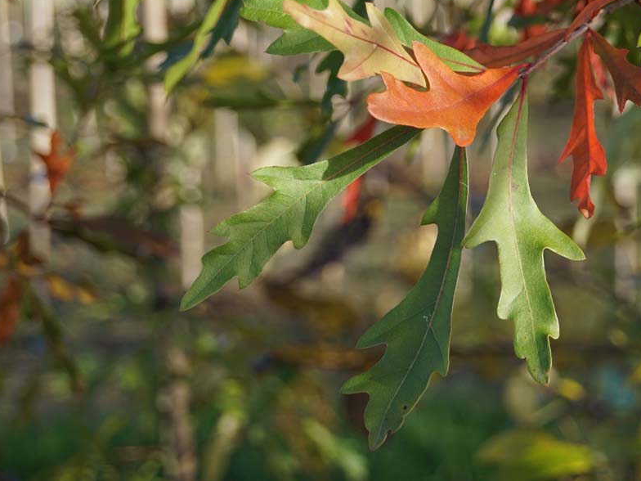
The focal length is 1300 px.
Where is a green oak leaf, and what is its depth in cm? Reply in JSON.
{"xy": [416, 318], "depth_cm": 49.5}
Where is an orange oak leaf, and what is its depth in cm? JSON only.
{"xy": [585, 130], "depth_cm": 50.7}
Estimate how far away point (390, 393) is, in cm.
48.4
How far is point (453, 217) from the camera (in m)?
0.501
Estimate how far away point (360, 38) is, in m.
0.466
